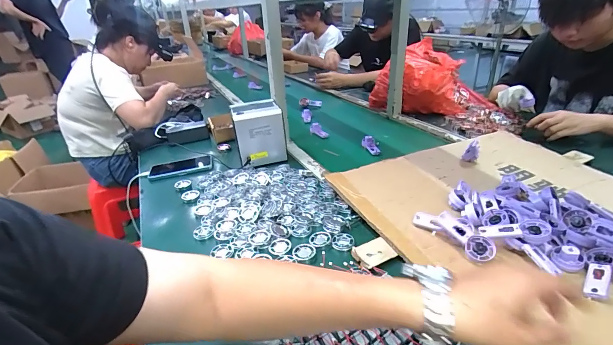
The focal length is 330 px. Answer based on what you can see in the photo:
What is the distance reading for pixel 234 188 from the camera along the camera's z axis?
75.0 centimetres

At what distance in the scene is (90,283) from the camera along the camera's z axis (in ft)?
0.870

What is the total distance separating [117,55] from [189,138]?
618mm

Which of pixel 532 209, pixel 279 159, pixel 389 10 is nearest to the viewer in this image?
pixel 532 209

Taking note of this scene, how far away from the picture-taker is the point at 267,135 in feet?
2.759

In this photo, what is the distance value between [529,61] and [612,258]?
92.4 centimetres

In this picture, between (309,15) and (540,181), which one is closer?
(540,181)

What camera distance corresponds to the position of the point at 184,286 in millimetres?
339

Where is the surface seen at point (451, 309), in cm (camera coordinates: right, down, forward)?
(13.3, 12.6, 30.0)

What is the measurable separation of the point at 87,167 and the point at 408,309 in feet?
4.805

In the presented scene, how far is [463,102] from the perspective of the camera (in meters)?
1.236

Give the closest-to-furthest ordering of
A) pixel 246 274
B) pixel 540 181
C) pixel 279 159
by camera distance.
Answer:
pixel 246 274, pixel 540 181, pixel 279 159

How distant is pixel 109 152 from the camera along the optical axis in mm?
1357

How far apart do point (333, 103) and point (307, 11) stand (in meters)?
1.226

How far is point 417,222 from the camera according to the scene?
1.837 feet

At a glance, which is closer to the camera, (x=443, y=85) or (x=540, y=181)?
(x=540, y=181)

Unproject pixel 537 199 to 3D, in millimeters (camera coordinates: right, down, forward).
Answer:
(408, 47, 576)

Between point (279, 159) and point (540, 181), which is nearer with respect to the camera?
point (540, 181)

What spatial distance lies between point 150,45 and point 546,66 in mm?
1533

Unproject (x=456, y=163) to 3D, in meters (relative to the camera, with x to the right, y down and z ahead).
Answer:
(0.349, -0.020, 0.762)

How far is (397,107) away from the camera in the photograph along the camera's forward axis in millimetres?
1169

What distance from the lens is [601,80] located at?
1.074m

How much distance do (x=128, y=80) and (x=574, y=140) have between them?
59.78 inches
